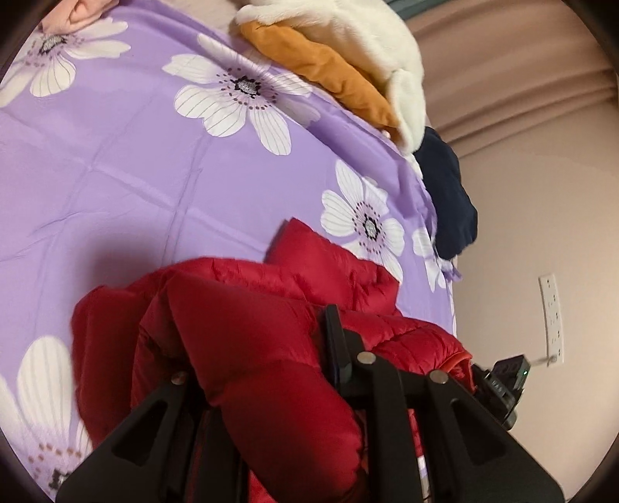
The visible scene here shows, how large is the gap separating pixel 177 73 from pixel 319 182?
0.255 m

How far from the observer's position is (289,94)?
0.289 metres

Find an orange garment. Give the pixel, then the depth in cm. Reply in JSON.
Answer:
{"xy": [321, 74], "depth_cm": 27.7}

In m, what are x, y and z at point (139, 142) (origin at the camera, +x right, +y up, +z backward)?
(-0.157, 0.102, -0.159)

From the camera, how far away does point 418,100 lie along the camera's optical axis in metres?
0.388

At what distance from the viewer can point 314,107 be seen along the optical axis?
309 millimetres

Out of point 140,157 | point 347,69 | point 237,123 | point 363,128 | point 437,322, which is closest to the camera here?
point 140,157

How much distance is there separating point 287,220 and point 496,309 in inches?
43.16

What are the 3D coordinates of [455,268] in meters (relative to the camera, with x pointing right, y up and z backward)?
(0.451, -0.048, -0.637)

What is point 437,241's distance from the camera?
545 mm

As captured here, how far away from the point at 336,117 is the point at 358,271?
24.0cm

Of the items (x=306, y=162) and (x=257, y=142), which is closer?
(x=257, y=142)

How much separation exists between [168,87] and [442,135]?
1420mm

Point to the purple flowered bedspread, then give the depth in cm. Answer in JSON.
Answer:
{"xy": [116, 174], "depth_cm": 14.0}

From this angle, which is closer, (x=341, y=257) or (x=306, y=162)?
(x=341, y=257)

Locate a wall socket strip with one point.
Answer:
[551,317]

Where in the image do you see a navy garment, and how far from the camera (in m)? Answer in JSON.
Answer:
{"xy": [445, 186], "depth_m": 0.495}

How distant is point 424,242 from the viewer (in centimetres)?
54.5

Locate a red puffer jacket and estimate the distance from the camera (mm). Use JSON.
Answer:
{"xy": [310, 271], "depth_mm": 227}

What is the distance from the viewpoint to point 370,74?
0.325m

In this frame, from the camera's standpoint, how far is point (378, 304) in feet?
0.937

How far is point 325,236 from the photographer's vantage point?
310mm

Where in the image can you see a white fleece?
(348,39)
